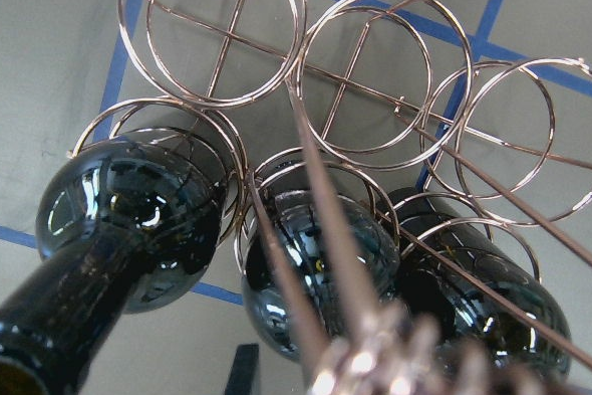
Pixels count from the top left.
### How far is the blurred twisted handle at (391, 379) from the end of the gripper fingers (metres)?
roughly 0.04 meters

